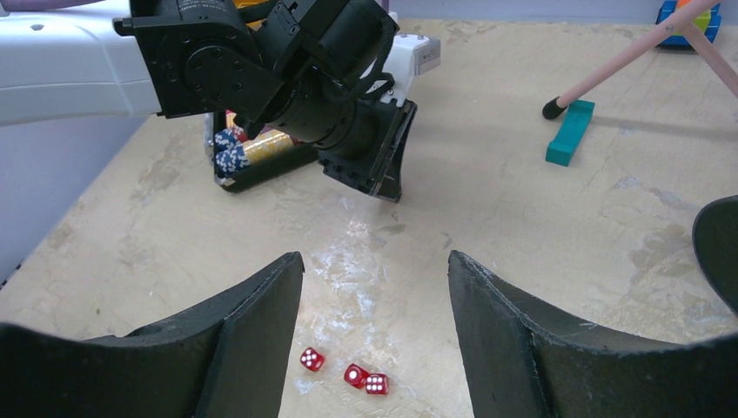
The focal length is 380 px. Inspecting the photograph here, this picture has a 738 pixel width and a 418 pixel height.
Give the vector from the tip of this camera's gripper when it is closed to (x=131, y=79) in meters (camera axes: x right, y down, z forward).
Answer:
(-0.139, -0.103, 0.067)

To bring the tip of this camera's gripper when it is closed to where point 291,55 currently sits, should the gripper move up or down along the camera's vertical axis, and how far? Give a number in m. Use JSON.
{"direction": "up", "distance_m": 0.131}

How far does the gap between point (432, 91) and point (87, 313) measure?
1.845 feet

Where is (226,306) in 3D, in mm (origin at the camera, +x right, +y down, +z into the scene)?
(-35, 22, 89)

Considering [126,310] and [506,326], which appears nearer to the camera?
[506,326]

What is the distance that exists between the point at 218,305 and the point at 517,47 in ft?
1.828

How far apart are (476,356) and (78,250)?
2.226ft

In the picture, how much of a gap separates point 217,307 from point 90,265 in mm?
607

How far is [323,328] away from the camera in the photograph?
399mm

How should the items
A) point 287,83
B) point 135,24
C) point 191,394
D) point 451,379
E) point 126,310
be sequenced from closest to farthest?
point 191,394 → point 135,24 → point 287,83 → point 451,379 → point 126,310

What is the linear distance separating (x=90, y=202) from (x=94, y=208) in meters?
0.023

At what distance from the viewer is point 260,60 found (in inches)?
9.31

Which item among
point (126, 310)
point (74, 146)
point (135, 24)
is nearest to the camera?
point (135, 24)

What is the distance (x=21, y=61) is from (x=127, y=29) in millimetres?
55

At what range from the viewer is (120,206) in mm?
602

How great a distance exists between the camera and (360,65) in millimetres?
272

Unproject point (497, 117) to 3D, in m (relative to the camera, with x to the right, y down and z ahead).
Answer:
(0.152, -0.122, 0.473)

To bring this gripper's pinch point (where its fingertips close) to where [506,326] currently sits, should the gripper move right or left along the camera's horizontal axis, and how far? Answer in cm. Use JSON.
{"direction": "right", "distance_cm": 3.1}

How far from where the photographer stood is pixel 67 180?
67.2cm

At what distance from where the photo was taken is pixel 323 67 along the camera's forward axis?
26.7cm

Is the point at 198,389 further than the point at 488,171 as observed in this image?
No

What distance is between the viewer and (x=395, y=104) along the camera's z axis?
350mm

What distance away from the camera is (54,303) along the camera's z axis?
1.755ft

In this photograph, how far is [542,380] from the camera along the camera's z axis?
0.221 feet

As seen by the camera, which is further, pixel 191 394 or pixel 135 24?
pixel 135 24

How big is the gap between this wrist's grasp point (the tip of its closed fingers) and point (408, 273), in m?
0.260

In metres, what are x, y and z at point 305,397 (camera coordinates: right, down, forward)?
(-0.070, 0.180, 0.369)
